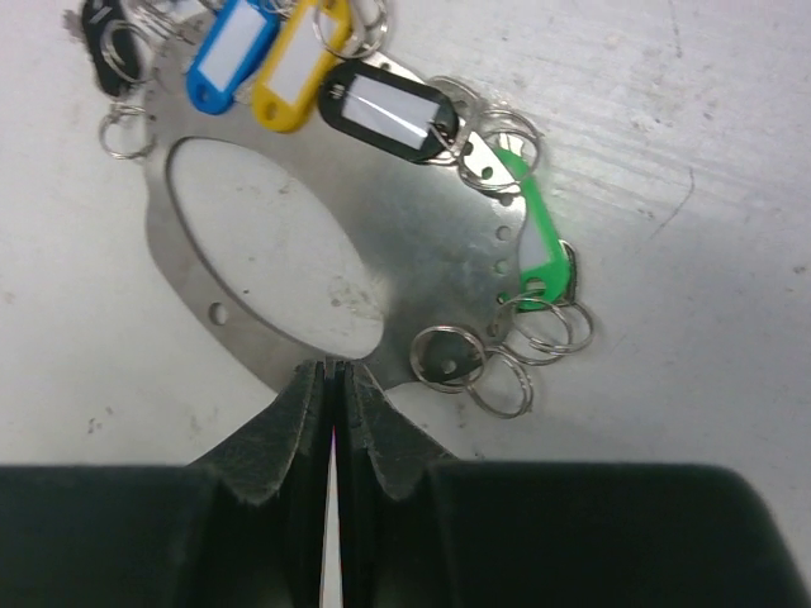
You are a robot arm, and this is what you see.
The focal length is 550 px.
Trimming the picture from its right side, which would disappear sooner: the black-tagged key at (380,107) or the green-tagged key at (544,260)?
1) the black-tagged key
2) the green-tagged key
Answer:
2)
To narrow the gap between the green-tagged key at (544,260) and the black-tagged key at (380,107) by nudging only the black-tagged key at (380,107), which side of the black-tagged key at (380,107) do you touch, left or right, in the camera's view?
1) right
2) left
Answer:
2)
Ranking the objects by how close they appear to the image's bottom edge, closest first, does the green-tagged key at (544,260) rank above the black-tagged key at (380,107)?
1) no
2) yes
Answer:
2)
